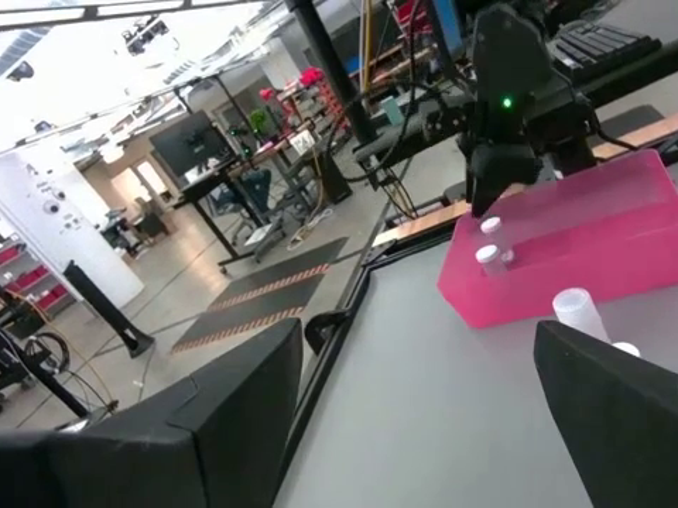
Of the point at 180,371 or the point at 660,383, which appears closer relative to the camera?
the point at 660,383

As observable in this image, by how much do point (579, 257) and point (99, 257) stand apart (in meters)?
5.438

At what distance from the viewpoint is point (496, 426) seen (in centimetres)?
38.5

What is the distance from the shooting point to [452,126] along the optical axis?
0.471 meters

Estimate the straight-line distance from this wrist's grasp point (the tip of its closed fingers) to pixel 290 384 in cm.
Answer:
3.3

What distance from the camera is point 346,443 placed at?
47.8cm

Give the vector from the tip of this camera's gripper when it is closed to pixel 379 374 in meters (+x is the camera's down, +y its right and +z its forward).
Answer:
(0.125, 0.029, 0.438)

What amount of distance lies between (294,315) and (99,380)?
7.087 ft

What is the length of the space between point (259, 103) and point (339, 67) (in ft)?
14.597

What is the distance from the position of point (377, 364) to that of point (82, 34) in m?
5.225

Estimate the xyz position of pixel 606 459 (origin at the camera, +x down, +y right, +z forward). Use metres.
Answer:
(0.036, 0.046, 0.075)

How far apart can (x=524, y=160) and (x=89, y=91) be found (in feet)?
17.870

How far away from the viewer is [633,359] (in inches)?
3.06

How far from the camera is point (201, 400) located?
0.068 meters

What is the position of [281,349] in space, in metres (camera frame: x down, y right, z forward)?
(0.019, -0.011, 0.090)

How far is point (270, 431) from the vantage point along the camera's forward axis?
85 mm

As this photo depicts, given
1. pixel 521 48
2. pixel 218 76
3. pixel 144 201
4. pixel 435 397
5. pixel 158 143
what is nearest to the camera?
pixel 521 48

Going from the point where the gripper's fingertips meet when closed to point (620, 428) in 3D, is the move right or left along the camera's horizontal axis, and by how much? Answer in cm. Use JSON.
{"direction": "right", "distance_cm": 2.6}

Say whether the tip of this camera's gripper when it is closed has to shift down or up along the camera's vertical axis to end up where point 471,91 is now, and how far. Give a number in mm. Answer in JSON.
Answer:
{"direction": "up", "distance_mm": 188}

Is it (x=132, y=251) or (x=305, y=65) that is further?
(x=132, y=251)

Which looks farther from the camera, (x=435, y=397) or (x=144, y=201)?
(x=144, y=201)

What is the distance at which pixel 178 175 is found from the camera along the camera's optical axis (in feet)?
13.432

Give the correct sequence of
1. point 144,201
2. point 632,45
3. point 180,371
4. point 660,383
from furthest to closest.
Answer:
point 144,201 → point 180,371 → point 632,45 → point 660,383

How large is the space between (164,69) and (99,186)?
1.511m

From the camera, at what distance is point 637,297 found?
0.412 m

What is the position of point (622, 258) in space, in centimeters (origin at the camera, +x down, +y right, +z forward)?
(0.5, 26.3, 40.2)

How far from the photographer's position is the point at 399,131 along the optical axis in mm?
977
